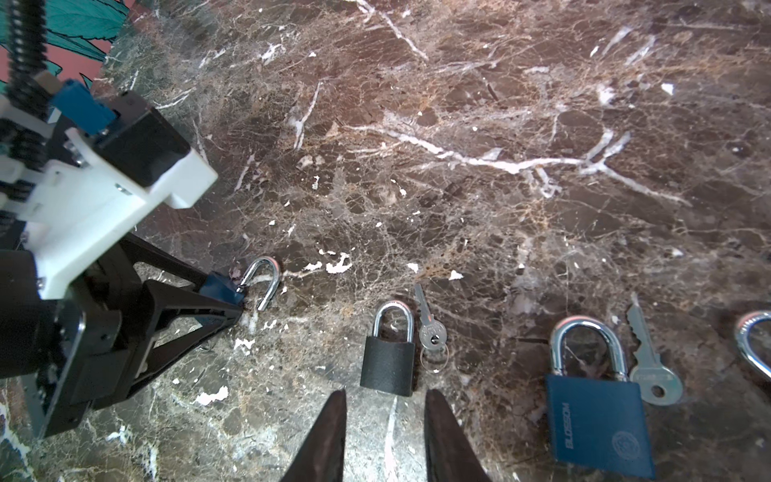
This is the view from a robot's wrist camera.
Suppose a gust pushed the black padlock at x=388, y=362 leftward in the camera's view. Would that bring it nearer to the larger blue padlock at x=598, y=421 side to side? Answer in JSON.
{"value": "no"}
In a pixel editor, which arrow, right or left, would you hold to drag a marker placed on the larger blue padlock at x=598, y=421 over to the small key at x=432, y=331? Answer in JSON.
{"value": "left"}
